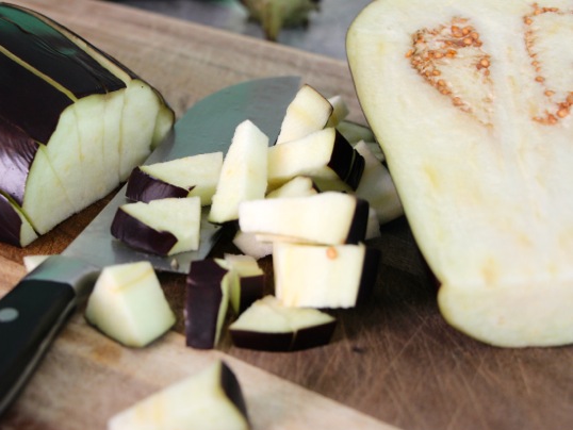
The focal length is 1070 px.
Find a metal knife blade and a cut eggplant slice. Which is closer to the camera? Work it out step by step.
Metal knife blade: pixel (187, 143), depth: about 33.7 cm
Cut eggplant slice: pixel (307, 218), depth: about 27.8 cm
Comparison: 27.8 < 33.7
Closer: cut eggplant slice
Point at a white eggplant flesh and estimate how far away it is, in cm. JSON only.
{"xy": [241, 172], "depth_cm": 29.6}
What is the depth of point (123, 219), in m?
0.291
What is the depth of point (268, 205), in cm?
28.1
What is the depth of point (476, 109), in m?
0.304
